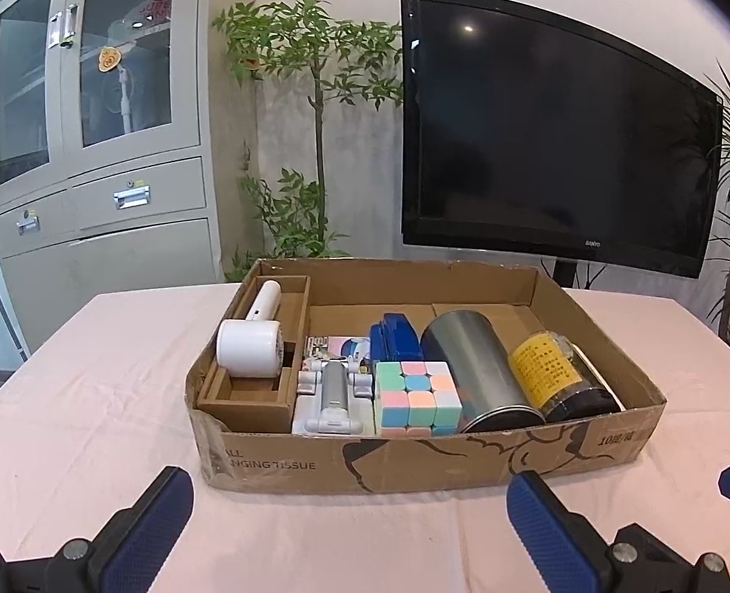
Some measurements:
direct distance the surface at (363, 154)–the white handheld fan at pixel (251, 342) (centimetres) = 89.2
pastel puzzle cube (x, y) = (415, 395)
